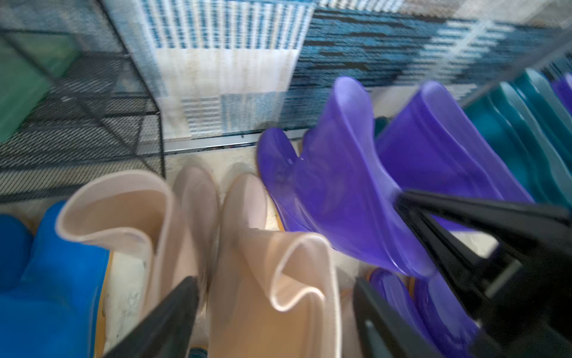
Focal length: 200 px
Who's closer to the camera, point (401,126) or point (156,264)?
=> point (156,264)
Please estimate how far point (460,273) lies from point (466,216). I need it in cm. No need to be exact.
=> about 4 cm
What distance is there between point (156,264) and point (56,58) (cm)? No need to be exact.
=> about 24 cm
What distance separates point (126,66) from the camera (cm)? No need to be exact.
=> about 26 cm
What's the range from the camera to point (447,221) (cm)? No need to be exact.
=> about 15 cm
